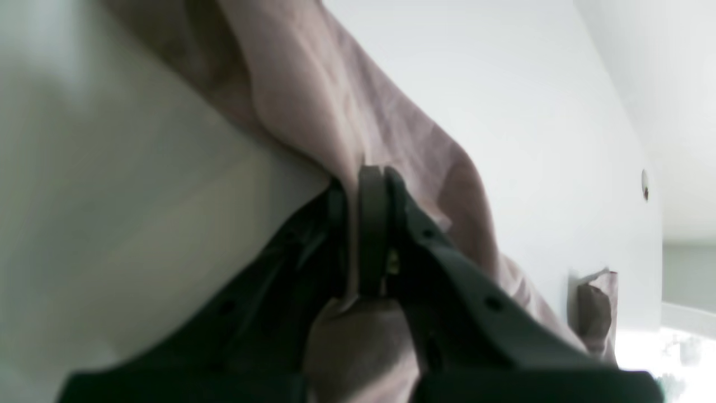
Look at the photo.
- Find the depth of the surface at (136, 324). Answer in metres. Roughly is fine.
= 0.09
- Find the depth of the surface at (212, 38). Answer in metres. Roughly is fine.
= 0.10
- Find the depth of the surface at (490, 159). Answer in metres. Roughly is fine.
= 0.22
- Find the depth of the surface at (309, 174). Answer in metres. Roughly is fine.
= 0.12
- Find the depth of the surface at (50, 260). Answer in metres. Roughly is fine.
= 0.08
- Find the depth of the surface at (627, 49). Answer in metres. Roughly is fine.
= 0.41
